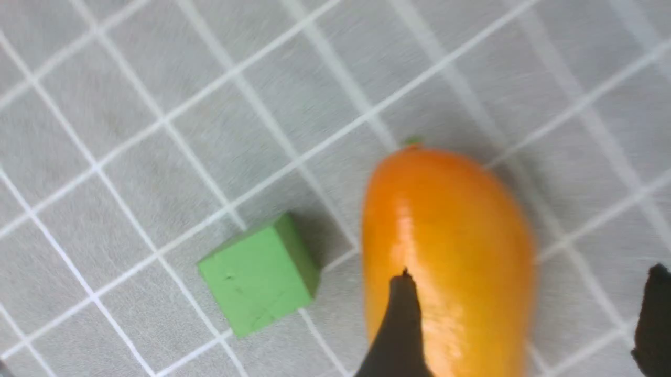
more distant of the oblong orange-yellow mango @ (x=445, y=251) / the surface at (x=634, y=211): the surface at (x=634, y=211)
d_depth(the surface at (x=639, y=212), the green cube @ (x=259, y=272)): 3.2 cm
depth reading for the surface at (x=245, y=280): 18.3 cm
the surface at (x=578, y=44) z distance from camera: 21.0 cm
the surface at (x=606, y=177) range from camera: 21.3 cm
